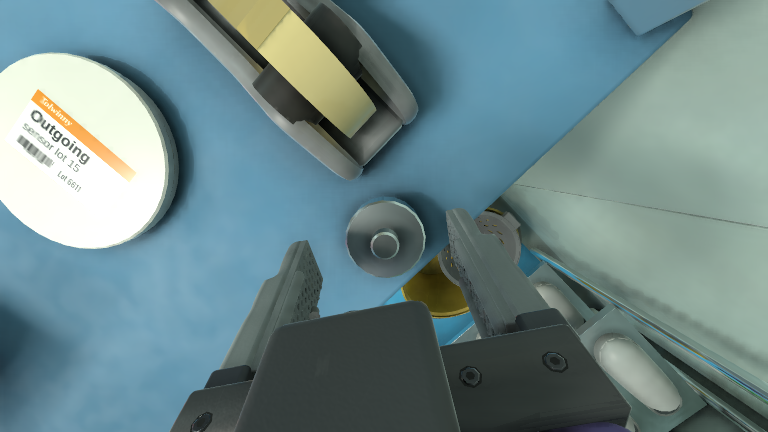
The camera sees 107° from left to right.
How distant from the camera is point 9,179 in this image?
17.7 cm

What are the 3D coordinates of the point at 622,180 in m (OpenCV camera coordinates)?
(0.294, -0.044, 0.354)

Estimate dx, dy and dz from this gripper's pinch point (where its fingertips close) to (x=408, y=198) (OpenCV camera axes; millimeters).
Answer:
(18, -28, 30)

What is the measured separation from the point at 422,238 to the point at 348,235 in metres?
0.04

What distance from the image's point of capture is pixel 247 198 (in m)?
0.19

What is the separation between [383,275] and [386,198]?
0.154ft

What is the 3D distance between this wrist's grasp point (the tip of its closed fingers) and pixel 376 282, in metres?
0.05

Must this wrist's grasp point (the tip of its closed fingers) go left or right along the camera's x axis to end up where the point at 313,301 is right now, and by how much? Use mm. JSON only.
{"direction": "left", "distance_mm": 33}

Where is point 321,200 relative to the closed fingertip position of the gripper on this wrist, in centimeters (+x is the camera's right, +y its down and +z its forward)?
(-4.0, -2.7, 3.1)

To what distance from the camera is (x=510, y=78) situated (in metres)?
0.17

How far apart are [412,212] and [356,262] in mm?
45

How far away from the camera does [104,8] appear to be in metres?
0.17

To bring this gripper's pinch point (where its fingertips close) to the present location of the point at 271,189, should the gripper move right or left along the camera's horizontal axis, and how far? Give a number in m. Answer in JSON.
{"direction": "left", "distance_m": 0.072}

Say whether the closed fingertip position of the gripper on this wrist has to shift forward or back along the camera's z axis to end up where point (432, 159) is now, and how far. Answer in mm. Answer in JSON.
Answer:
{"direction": "forward", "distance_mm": 25}

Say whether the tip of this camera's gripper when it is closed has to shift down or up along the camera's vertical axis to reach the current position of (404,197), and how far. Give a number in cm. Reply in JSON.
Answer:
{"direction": "up", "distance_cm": 2.9}

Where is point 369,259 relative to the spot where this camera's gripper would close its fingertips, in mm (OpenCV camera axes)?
(-7, 9, 15)

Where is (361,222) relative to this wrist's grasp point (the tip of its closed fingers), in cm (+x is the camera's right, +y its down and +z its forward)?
(-1.2, -1.3, 1.1)

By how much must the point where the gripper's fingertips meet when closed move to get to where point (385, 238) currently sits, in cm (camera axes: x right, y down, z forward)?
(0.2, -0.4, 0.0)

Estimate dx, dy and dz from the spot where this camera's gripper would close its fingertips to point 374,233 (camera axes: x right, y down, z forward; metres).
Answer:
(-0.004, -0.007, 0.009)

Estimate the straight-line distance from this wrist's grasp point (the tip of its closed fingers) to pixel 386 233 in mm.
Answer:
8
